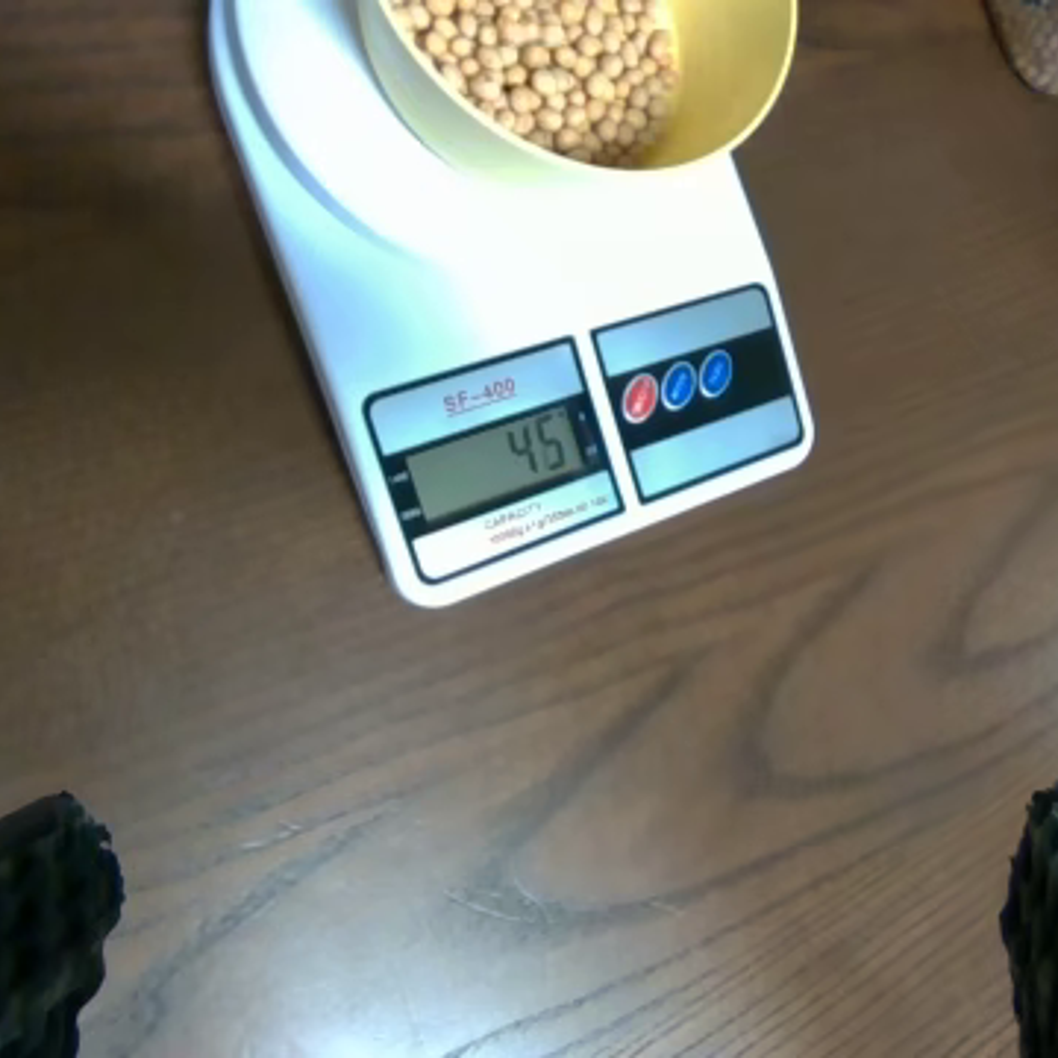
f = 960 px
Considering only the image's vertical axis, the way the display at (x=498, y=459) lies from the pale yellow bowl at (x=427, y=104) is down.
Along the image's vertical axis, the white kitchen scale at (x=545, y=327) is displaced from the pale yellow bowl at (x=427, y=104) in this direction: down.
